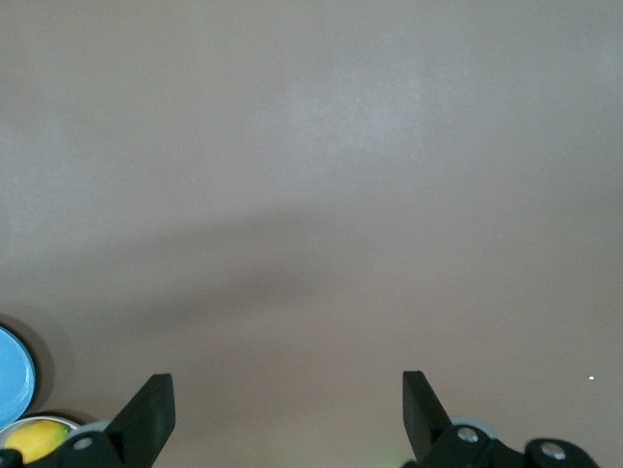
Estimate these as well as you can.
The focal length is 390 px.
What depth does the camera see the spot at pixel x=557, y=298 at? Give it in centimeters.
about 62.3 centimeters
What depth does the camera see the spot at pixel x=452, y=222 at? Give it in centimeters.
about 59.9 centimeters
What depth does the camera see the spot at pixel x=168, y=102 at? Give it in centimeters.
about 56.3 centimeters
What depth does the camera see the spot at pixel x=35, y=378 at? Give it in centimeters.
about 62.5 centimeters
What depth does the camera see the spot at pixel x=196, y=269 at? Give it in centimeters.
about 60.8 centimeters
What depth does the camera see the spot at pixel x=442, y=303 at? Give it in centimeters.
about 62.2 centimeters
